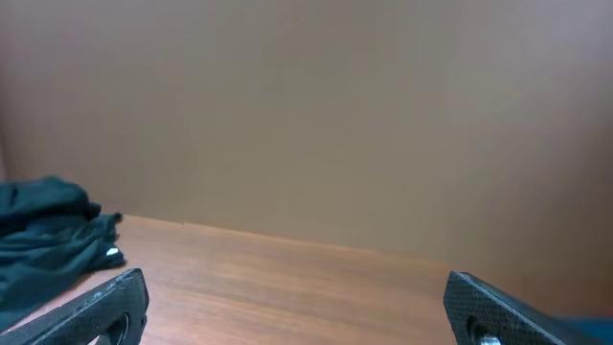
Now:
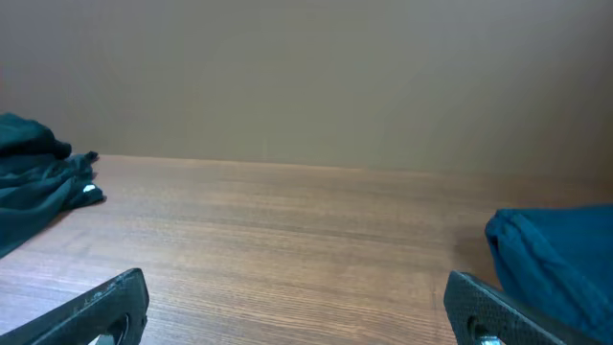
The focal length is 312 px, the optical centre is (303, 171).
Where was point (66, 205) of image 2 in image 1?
[90, 267]
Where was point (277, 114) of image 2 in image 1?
[294, 193]
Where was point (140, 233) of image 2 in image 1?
[156, 303]
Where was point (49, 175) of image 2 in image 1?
[78, 237]
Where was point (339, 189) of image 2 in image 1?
[349, 272]
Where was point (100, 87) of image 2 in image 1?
[136, 155]
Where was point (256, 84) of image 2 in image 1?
[277, 165]
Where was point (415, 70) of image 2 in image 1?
[424, 165]
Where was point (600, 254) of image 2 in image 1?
out of view
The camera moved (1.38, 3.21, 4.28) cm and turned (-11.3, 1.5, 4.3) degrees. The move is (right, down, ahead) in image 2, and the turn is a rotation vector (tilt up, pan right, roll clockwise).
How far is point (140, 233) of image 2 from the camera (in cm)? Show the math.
In image 1: (156, 303)
Lens distortion: small
With the camera's turn undone = (156, 303) rotated by (11.3, -1.5, -4.3) degrees = (163, 247)
Disparity in x = 163 - 140 = 23 px
Pixels from centre = 163 - 303 = -140 px
Depth = (focal length * move right - pixels from centre * move ahead) / disparity = (312 * 1.38 - (-140) * 4.28) / 23 = (430.56 - (-599.2)) / 23 = 1029.76 / 23 = 44.8 cm
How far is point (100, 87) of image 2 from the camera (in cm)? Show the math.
In image 1: (136, 155)
Lens distortion: small
With the camera's turn undone = (136, 155) rotated by (11.3, -1.5, -4.3) degrees = (118, 105)
Disparity in x = 118 - 100 = 18 px
Pixels from centre = 118 - 303 = -185 px
Depth = (focal length * move right - pixels from centre * move ahead) / disparity = (312 * 1.38 - (-185) * 4.28) / 18 = (430.56 - (-791.8)) / 18 = 1222.36 / 18 = 67.9 cm
